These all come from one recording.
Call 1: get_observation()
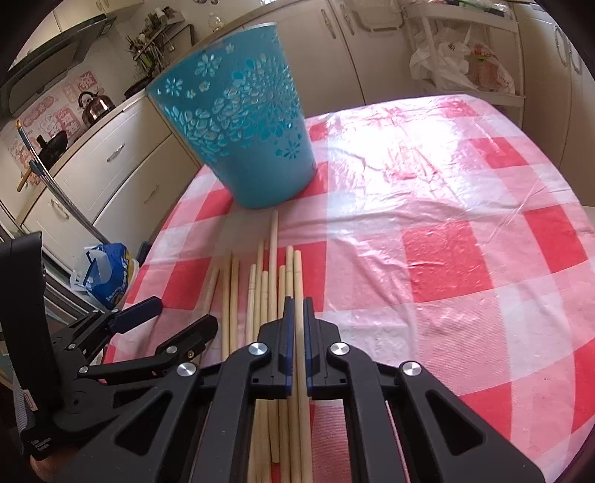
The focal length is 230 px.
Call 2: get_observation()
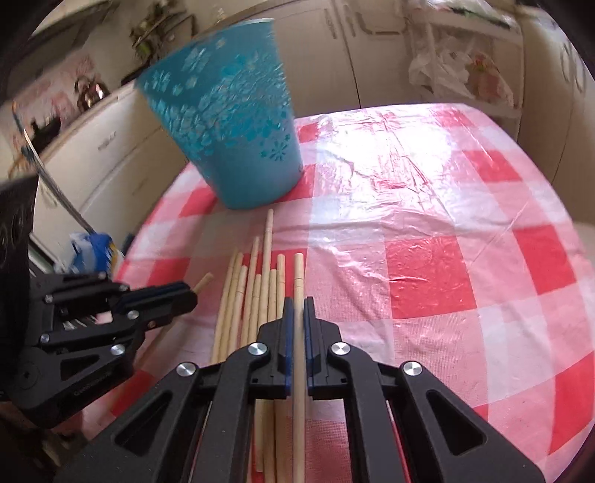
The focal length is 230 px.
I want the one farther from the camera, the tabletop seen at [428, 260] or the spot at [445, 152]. the spot at [445, 152]
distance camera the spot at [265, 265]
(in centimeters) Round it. 16 centimetres
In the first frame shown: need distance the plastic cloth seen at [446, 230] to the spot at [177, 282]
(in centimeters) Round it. 24 centimetres
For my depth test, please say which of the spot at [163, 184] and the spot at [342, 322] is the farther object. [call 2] the spot at [163, 184]
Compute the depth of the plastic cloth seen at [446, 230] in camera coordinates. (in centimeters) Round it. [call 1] 14 centimetres
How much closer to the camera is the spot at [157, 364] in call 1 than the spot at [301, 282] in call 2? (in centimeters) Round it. 5 centimetres
